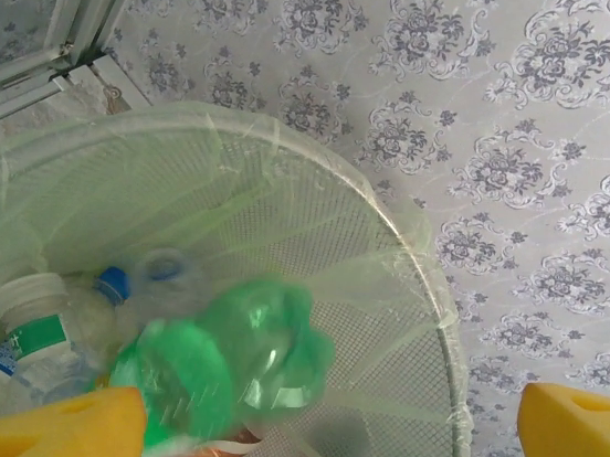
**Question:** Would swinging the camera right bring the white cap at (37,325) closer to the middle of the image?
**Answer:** no

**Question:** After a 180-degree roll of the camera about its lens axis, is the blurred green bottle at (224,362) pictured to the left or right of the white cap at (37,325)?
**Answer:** left

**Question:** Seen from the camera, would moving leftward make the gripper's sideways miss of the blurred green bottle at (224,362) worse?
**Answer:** no

